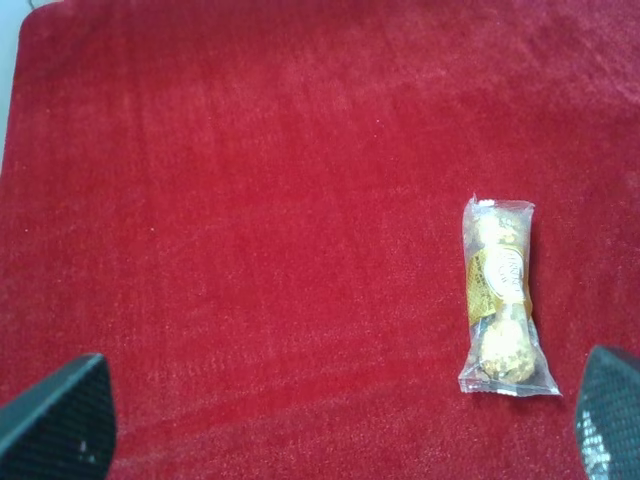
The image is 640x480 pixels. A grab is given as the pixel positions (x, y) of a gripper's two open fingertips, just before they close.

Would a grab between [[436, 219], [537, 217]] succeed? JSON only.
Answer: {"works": false, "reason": "off_balance"}

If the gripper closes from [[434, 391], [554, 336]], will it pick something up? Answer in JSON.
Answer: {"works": true}

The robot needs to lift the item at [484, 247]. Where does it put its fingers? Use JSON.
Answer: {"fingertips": [[447, 291], [544, 303]]}

